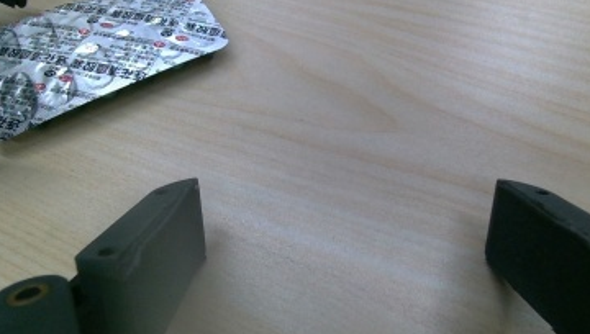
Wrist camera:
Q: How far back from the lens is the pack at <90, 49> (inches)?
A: 5.2 inches
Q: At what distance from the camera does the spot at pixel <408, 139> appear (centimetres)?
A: 11.8 centimetres
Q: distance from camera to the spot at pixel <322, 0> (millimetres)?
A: 156 millimetres
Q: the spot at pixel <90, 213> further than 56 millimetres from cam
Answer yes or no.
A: Yes
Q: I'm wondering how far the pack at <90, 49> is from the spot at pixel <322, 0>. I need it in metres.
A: 0.093 metres
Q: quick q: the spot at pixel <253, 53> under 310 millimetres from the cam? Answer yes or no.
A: Yes
